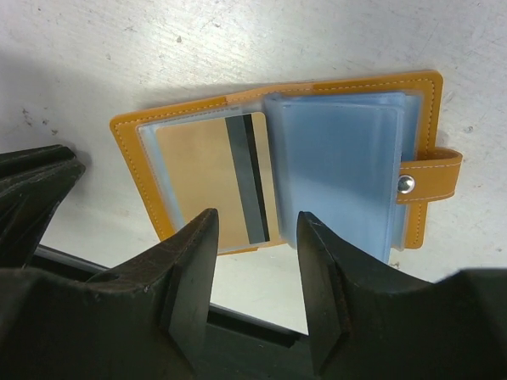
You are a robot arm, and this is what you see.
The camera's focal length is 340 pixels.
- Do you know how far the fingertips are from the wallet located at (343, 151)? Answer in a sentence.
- Measured from the fingertips, the wallet located at (343, 151) is 5.3 centimeters away.
